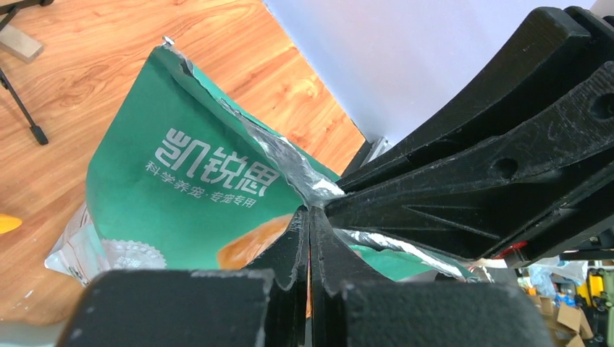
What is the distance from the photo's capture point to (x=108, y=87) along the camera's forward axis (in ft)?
1.355

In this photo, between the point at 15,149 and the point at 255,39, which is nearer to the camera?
the point at 15,149

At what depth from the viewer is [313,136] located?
0.625 m

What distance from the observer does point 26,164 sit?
1.121 ft

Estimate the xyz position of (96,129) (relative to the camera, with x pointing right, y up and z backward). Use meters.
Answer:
(-0.273, 0.060, -0.392)

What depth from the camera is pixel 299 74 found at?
0.646 metres

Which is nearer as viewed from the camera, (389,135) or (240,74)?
(240,74)

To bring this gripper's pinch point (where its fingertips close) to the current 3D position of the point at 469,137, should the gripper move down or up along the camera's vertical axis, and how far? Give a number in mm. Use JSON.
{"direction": "up", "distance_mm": 34}

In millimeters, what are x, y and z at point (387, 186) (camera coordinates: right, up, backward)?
(33, -4, -137)

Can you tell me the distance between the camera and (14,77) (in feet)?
1.162

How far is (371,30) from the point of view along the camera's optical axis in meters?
0.625

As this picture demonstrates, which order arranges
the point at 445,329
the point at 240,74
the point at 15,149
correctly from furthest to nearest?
the point at 240,74
the point at 15,149
the point at 445,329

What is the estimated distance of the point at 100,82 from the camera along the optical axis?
1.338ft

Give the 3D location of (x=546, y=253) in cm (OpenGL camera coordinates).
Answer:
(10.6, -3.5, -14.0)

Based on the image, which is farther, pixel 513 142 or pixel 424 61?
pixel 424 61

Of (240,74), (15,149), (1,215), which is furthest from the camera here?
(240,74)

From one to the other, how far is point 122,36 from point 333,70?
43.1cm

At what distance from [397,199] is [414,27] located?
0.555 m

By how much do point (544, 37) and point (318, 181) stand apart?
9.9 centimetres

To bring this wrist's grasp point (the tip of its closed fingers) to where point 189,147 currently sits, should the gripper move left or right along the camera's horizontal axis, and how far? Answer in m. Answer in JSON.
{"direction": "left", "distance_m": 0.051}

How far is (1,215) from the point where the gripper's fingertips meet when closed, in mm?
319

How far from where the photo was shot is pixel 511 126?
0.423 ft

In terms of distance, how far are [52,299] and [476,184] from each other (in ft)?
1.371

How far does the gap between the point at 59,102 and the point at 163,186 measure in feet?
1.137

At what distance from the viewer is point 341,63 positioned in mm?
707

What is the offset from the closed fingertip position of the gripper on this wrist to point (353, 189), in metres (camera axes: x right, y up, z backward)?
(0.021, 0.011, -0.001)

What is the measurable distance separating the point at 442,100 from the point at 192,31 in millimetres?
489
